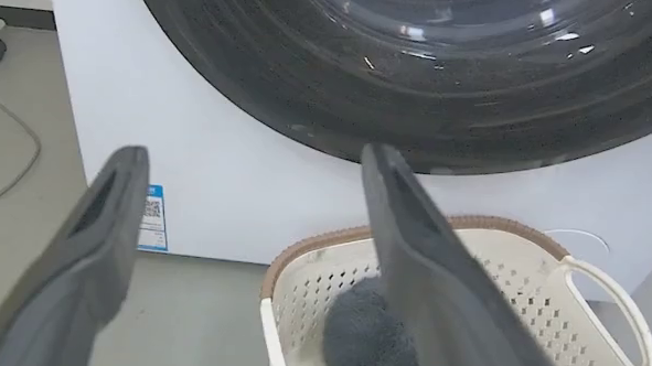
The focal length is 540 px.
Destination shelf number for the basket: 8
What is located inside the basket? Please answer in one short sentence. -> A dark grey, soft-looking item is inside the basket.
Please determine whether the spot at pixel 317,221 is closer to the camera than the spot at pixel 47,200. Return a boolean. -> True
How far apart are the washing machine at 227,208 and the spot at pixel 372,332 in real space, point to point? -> 19.0 centimetres
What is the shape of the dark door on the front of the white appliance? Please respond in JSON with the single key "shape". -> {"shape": "round"}
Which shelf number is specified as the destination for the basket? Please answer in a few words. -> Shelf number 8
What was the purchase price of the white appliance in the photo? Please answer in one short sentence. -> The purchase price cannot be determined from the photo.
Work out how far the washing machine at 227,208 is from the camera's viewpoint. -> 57.1 centimetres
